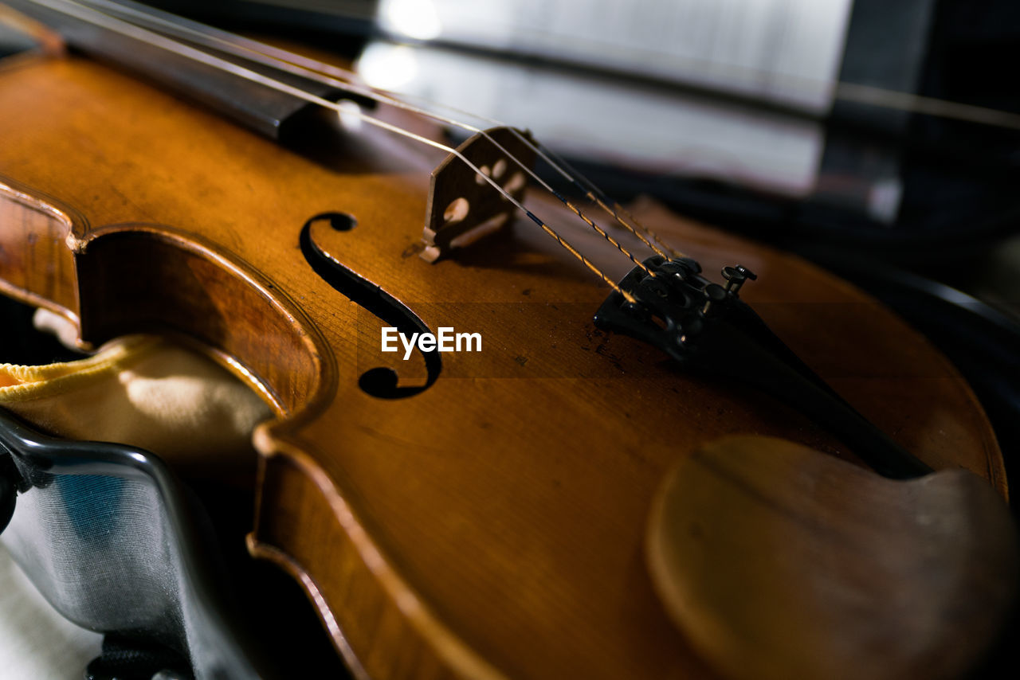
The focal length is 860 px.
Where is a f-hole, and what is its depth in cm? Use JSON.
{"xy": [370, 302], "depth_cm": 19.9}
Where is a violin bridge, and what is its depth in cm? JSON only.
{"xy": [473, 192], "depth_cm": 21.0}
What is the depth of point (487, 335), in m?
0.189
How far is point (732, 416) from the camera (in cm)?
18.1
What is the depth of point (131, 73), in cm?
26.9
